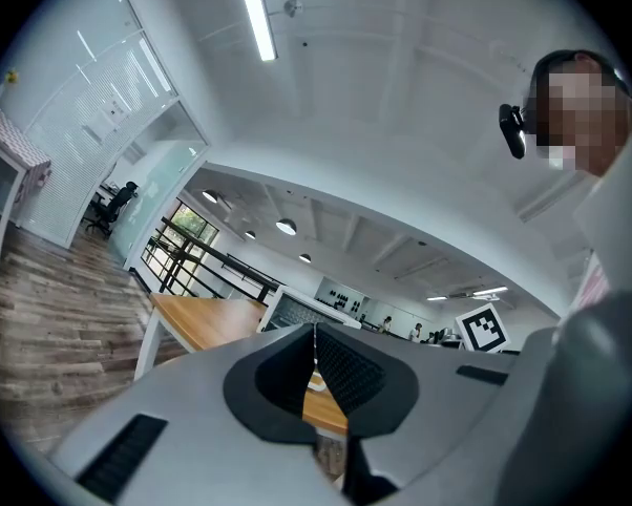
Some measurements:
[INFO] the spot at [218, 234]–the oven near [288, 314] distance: 842 centimeters
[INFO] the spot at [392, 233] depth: 472 centimeters
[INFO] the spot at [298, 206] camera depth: 551 centimeters
